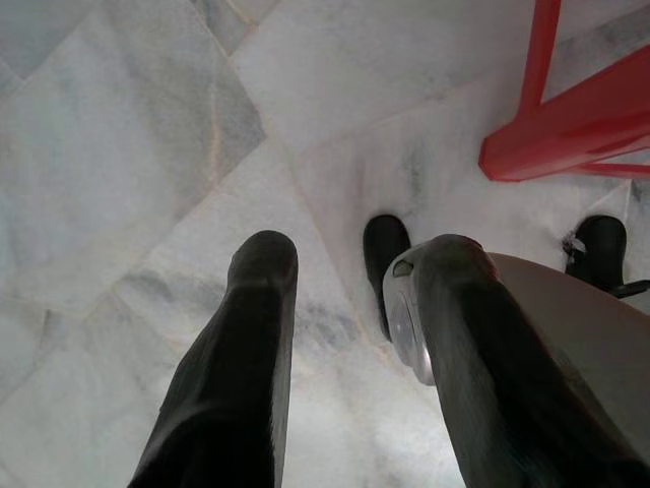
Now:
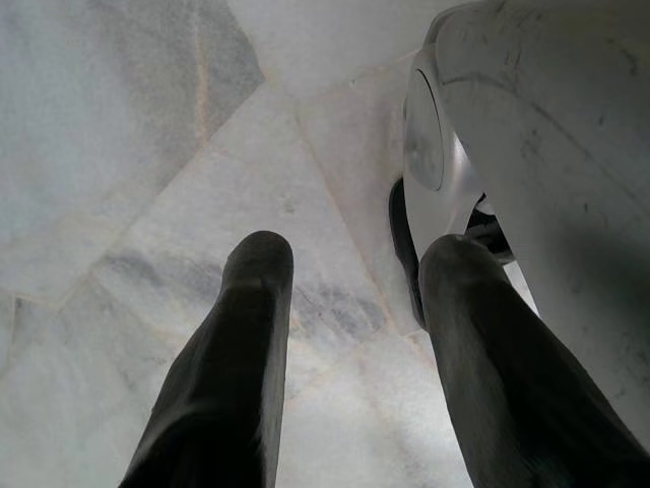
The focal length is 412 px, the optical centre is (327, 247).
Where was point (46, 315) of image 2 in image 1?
[71, 325]
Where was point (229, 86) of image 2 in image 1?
[237, 141]
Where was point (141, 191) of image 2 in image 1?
[161, 222]
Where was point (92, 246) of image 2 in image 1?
[116, 267]
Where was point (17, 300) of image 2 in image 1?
[47, 311]
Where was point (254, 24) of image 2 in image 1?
[259, 95]
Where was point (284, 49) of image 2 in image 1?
[283, 114]
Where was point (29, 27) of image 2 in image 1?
[79, 90]
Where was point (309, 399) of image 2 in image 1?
[295, 399]
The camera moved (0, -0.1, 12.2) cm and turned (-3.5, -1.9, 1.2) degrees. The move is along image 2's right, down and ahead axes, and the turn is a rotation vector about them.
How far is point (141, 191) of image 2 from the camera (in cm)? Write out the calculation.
Match in image 1: (161, 222)
Lens distortion: small
Corrected for the turn = (161, 222) rotated by (3.5, 1.9, -1.2) degrees = (175, 200)
Parallax in x = 175 - 141 = 34 px
Pixels from centre = 175 - 327 = -152 px
Depth = (focal length * move right - pixels from centre * move ahead) / parallax = (412 * 0 - (-152) * 12.2) / 34 = (0 - (-1854.4)) / 34 = 1854.4 / 34 = 54.5 cm
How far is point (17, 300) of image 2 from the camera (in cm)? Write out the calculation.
Match in image 1: (47, 311)
Lens distortion: small
Corrected for the turn = (47, 311) rotated by (3.5, 1.9, -1.2) degrees = (70, 290)
Parallax in x = 70 - 17 = 53 px
Pixels from centre = 70 - 327 = -257 px
Depth = (focal length * move right - pixels from centre * move ahead) / parallax = (412 * 0 - (-257) * 12.2) / 53 = (0 - (-3135.4)) / 53 = 3135.4 / 53 = 59.2 cm
